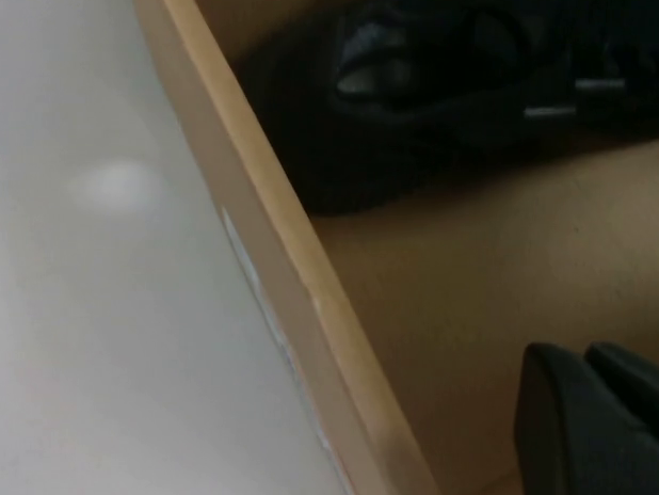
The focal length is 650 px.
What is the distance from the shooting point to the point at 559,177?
11.80 inches

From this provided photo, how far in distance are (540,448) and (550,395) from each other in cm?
1.1

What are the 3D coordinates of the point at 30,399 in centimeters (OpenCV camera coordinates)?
(-11.9, 6.1, 25.8)

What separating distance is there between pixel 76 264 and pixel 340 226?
4.56 inches

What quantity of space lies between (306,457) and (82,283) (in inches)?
4.75

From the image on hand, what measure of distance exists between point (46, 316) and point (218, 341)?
72 mm

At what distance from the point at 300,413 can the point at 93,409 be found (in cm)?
8.2

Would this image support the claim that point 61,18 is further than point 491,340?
Yes

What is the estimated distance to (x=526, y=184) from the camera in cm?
29.7

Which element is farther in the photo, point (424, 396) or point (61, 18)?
point (61, 18)

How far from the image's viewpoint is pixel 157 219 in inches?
11.53

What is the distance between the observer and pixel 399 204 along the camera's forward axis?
28.8 centimetres

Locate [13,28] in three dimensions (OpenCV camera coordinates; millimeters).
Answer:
(-160, -111, 332)

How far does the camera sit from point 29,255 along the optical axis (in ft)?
0.928

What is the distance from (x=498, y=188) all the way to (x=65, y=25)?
23.1cm

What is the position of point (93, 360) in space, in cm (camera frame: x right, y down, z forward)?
(-9.7, 4.6, 26.6)

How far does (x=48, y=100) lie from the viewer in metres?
0.316

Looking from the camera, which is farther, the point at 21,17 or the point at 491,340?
the point at 21,17

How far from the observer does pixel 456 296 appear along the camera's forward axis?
274mm

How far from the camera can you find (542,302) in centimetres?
27.5

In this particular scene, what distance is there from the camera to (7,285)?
0.277m
